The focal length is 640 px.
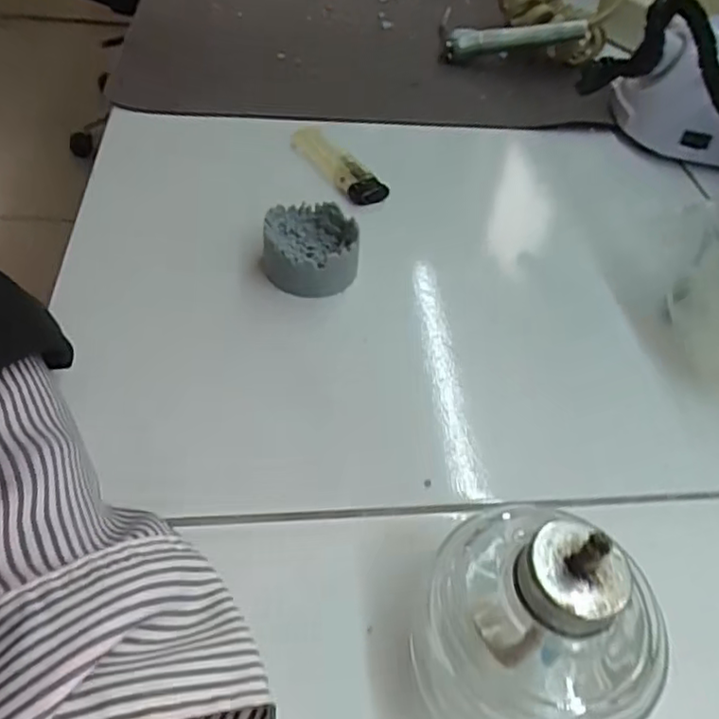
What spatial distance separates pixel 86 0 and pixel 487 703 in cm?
166.6

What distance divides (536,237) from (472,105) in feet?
0.61

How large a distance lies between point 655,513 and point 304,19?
0.53 m

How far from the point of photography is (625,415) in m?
0.52

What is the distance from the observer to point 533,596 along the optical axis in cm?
17.5

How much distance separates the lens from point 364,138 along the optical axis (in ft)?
1.47

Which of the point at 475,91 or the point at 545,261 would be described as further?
the point at 475,91

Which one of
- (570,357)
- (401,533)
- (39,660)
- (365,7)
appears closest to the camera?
(39,660)

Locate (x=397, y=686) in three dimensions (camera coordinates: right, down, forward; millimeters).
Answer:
(13, 109, 215)

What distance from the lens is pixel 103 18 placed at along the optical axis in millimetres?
1438

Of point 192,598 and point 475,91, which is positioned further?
point 475,91

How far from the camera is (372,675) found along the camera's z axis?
0.709ft

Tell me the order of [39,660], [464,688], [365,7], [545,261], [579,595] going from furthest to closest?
[365,7], [545,261], [464,688], [579,595], [39,660]

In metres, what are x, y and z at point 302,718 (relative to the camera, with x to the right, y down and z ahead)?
(-0.018, 0.115, 0.206)

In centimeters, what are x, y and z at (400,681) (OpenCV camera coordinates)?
(1.4, 10.8, 21.6)

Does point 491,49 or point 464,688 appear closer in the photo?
point 464,688

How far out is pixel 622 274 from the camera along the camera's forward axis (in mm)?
463

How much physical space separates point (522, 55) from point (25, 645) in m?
0.53

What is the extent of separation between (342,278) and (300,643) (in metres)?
0.18

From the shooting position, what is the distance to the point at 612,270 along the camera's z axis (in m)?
0.46

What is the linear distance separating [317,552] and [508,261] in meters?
0.31

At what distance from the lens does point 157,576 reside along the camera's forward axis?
174mm

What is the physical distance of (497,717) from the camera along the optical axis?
20.3 cm
